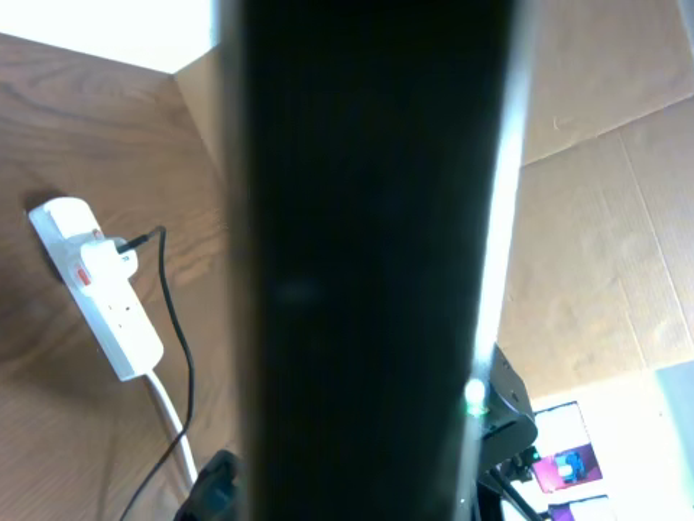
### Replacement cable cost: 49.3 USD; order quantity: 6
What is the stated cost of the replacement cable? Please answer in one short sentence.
The stated cost of the replacement cable is 49.3 USD.

### What's the depth to the white socket located at (94, 282) in centimeters?
46 cm

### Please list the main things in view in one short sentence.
The photo shows a white power strip with a plug in it, black and white cables, a brown wood-grain surface, cardboard, a large dark object in the foreground, and screens at the lower right.

### How far does the camera sit from point (140, 184) in centimeters?
66 cm

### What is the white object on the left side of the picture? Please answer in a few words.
A power strip

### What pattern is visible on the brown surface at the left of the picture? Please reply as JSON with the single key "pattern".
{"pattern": "wood grain"}

### At what distance from the camera does point (216, 343) appear in centimeters?
69 cm

